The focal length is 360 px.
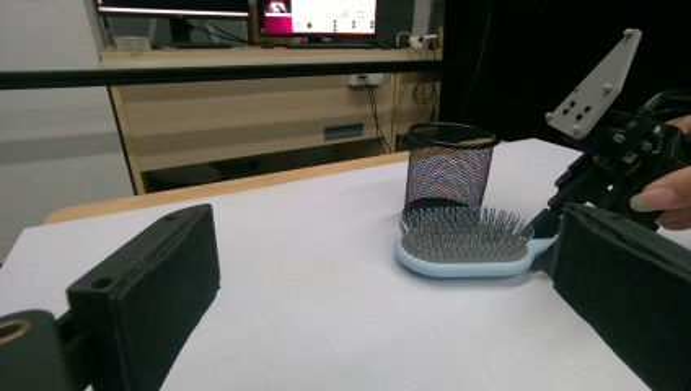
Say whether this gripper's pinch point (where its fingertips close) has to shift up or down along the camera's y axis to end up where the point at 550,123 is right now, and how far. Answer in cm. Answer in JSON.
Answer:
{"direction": "up", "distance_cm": 6.8}

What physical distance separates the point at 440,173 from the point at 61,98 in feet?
4.205

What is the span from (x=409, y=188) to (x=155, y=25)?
2.061 meters

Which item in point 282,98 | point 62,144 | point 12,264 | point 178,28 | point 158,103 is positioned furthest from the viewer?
point 178,28

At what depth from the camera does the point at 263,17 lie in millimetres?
1638

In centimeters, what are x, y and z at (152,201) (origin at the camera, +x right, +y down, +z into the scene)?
(-26.0, 0.7, 47.2)

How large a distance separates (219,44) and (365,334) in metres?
1.623

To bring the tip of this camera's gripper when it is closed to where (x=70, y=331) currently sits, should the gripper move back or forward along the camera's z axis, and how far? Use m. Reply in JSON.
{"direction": "back", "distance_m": 0.056}

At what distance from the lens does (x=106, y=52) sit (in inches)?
45.48

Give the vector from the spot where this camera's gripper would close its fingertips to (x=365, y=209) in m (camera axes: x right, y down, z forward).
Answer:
(0.013, 0.008, 0.300)

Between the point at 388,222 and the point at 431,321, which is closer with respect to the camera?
the point at 431,321

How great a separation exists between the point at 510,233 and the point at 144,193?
1399mm

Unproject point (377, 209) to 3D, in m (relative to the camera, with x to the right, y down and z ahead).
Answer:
(0.036, 0.016, 0.414)

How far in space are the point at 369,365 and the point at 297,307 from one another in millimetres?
72

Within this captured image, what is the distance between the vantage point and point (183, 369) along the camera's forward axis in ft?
0.692

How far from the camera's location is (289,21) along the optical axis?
5.549ft

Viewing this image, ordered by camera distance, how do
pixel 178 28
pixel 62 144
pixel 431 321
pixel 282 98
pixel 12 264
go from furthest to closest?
1. pixel 178 28
2. pixel 282 98
3. pixel 62 144
4. pixel 12 264
5. pixel 431 321

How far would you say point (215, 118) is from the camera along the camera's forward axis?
140.3cm

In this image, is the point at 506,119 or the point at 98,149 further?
the point at 506,119

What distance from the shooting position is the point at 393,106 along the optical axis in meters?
1.762

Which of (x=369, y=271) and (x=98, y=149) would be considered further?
(x=98, y=149)

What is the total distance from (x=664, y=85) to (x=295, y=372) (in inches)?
55.15

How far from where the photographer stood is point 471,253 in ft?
0.957

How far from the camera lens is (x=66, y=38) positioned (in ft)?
3.449

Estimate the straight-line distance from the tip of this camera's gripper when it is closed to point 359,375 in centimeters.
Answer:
13.8

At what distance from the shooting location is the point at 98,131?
1182 mm

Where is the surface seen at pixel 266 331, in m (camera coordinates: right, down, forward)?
(-0.054, 0.092, 0.239)
